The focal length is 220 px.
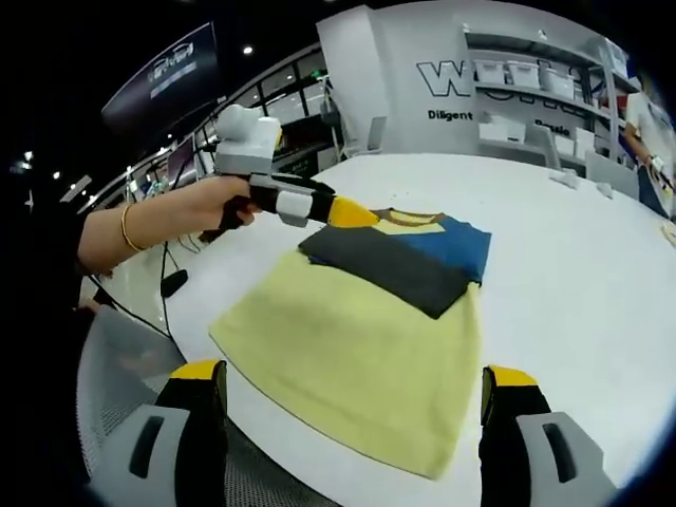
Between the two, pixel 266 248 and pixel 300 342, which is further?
pixel 266 248

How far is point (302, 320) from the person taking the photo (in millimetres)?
293

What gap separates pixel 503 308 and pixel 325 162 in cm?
262.8

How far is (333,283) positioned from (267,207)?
0.17 metres

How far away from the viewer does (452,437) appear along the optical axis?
0.452 feet

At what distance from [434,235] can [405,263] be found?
96 mm

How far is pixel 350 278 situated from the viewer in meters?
0.34

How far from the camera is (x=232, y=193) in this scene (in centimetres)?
19.5

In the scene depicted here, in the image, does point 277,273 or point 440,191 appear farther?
point 440,191

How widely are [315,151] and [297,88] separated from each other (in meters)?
1.92

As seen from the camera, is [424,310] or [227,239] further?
[227,239]

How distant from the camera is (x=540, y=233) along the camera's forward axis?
0.32 m

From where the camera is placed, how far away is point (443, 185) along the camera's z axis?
58.5 centimetres

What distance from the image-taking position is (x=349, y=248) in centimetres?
39.9

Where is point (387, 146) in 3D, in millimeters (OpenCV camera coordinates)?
(428, -1368, 2296)

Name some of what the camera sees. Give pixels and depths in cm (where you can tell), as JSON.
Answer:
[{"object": "garment", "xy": [407, 259], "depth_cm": 34.3}, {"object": "white table", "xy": [570, 275]}, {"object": "yellow template", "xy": [349, 354], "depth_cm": 23.8}]

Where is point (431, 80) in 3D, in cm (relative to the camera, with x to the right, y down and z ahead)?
(91.4, -206.6, 174.2)

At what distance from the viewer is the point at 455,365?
196 mm
